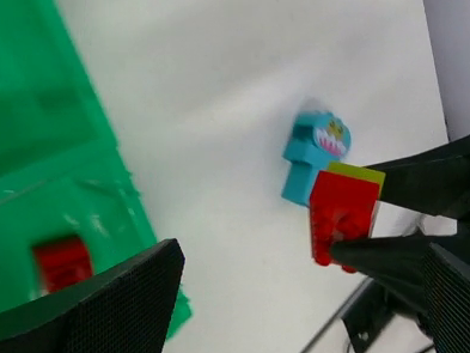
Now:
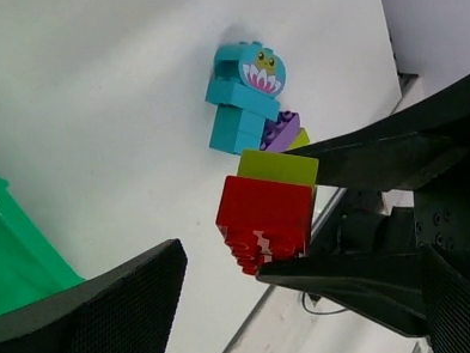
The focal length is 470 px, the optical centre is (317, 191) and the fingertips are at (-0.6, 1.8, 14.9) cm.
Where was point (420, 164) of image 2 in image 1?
[463, 188]
